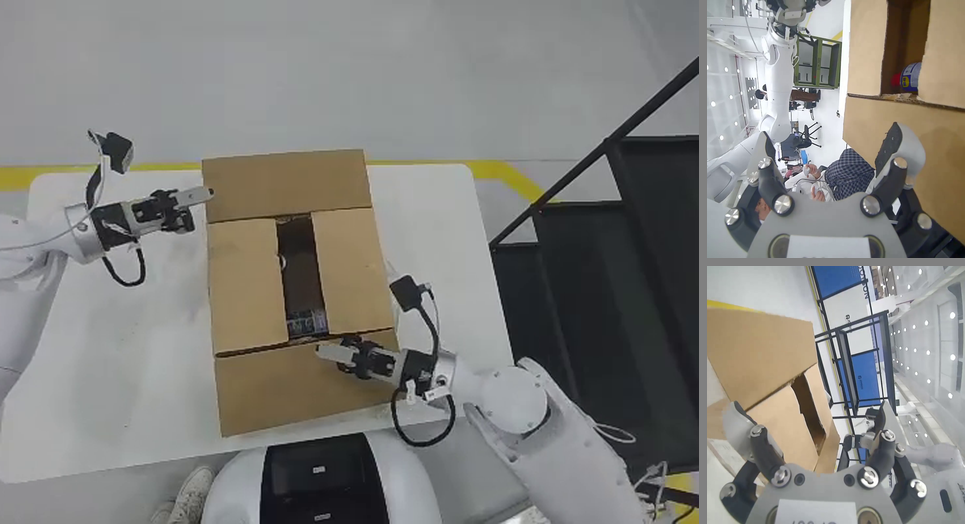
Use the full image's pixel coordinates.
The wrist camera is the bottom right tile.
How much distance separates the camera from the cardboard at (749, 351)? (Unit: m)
0.129 m
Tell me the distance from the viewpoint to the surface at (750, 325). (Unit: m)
0.130 m
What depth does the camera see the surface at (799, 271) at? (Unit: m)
1.950 m
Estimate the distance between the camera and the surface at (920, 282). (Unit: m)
3.546 m
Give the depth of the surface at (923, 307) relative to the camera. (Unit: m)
4.200 m
